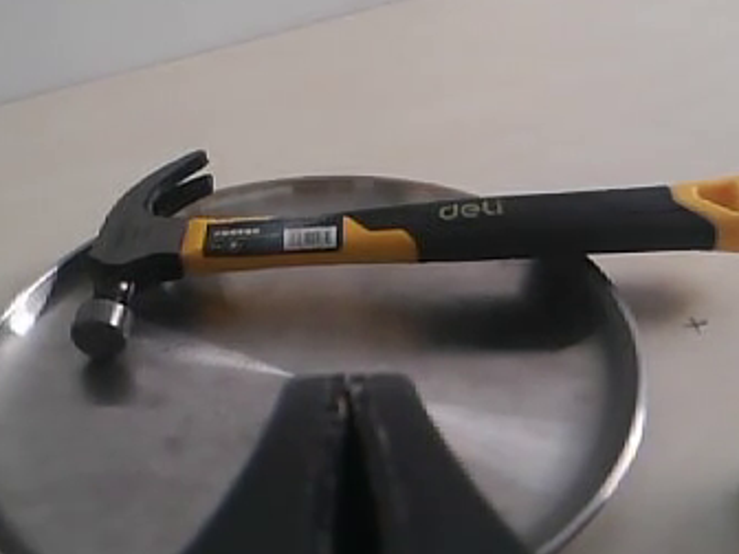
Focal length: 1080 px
measured distance the spot at <660, 95> to the plate at <75, 460> ... 37.9 cm
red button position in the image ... red button not visible
distance the spot at <144, 480> to the spot at <377, 159> ... 24.3 cm
3D distance between the spot at <649, 526> and the spot at <429, 396> ... 9.1 cm
d(the spot at <45, 64>, the hammer at <427, 220>) ... 32.9 cm
